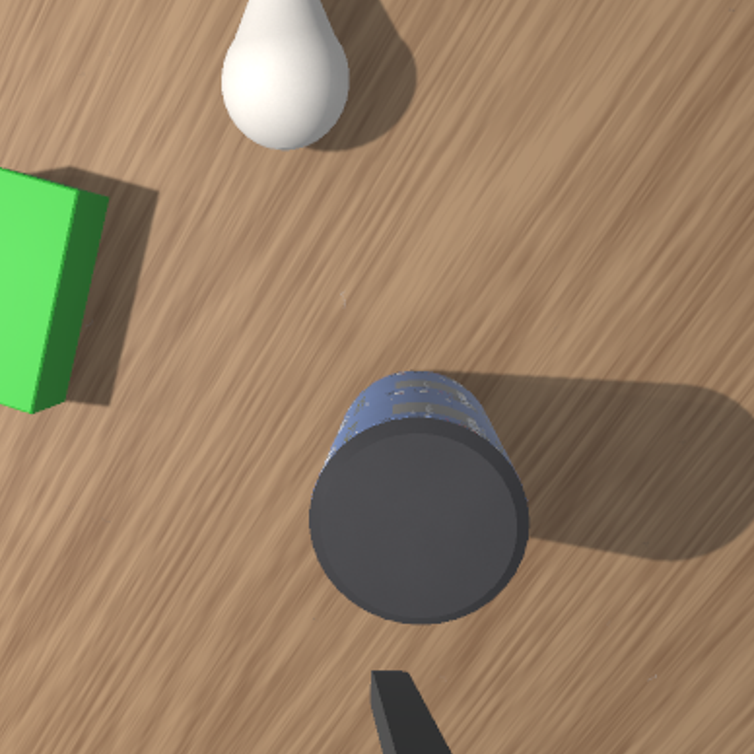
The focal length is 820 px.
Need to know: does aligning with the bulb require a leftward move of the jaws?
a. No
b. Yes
a. No
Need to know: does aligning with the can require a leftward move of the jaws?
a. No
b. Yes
a. No
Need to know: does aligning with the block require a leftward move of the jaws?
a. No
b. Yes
b. Yes
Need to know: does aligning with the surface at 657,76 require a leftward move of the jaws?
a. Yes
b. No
b. No
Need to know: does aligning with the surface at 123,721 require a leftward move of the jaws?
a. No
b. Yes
b. Yes
